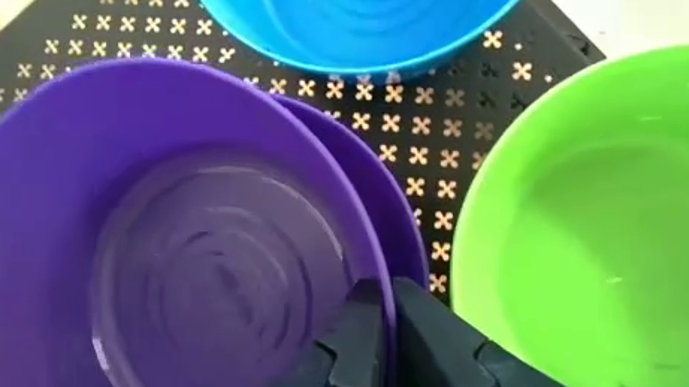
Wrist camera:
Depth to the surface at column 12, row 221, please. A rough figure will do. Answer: 12 cm.
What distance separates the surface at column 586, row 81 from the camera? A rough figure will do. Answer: 12 cm.
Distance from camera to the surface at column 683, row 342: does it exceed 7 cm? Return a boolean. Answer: True
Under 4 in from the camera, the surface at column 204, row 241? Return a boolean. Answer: False
